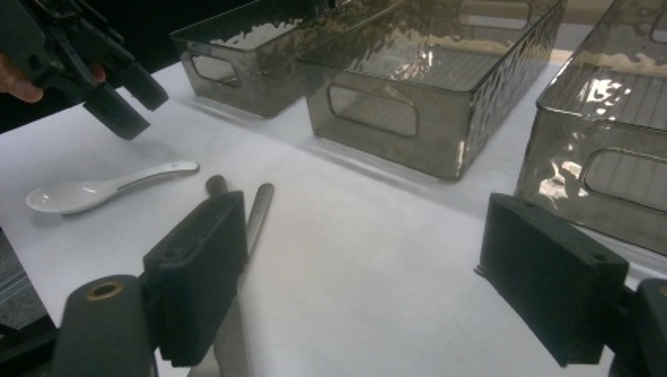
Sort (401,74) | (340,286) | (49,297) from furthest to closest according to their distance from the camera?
(401,74), (49,297), (340,286)

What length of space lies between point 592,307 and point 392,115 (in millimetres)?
218

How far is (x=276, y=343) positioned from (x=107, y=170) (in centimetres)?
26.6

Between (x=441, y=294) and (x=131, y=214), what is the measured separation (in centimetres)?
25.0

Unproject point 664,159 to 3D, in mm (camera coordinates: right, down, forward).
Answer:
(161, -14, 165)

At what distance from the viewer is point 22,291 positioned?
3.502 ft

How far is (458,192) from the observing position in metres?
0.257

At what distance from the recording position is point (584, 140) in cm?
18.3

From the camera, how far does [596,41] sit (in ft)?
0.968

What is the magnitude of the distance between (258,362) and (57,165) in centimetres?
32.7

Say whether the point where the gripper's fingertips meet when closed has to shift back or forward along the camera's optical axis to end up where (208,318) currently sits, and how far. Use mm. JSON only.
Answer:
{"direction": "back", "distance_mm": 40}

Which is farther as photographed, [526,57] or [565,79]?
[526,57]

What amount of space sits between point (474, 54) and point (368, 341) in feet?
1.287

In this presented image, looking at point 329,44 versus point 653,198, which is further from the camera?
point 329,44

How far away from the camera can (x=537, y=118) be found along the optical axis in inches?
7.74

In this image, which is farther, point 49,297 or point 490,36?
point 490,36

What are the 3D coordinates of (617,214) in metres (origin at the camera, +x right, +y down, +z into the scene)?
(0.164, 0.015, 0.195)

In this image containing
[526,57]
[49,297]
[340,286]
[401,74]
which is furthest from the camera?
[401,74]

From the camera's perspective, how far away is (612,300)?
0.220 feet

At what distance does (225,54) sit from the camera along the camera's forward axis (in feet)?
1.143

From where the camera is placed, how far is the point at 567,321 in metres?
0.072

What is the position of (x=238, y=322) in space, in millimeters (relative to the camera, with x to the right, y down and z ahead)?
(-54, 76, 194)

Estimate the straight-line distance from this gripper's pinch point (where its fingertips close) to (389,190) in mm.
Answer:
159

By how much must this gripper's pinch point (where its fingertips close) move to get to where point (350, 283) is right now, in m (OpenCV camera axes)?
(0.002, 0.052, 0.098)

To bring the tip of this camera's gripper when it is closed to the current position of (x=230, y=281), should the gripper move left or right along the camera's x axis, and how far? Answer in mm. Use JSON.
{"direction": "left", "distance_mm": 34}

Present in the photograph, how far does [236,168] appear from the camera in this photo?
314 millimetres

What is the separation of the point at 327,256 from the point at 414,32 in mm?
332
